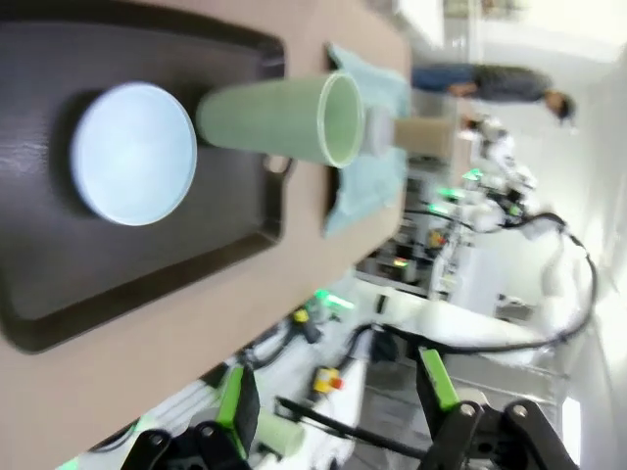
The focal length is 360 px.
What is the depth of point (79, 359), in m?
0.31
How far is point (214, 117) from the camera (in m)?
0.38
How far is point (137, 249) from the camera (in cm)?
35.5
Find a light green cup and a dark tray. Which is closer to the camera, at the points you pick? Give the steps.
Light green cup: at (308, 117), depth ≈ 31.9 cm
Dark tray: at (76, 269), depth ≈ 28.5 cm
Compare the depths: 28.5 < 31.9
Answer: dark tray
